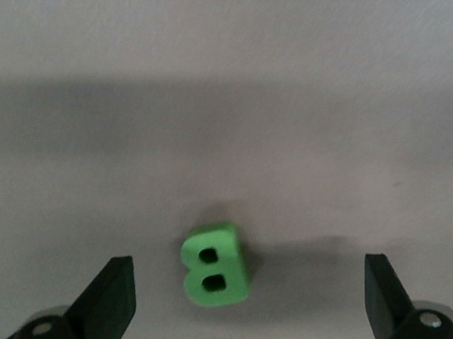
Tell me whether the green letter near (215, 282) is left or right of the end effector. Left.
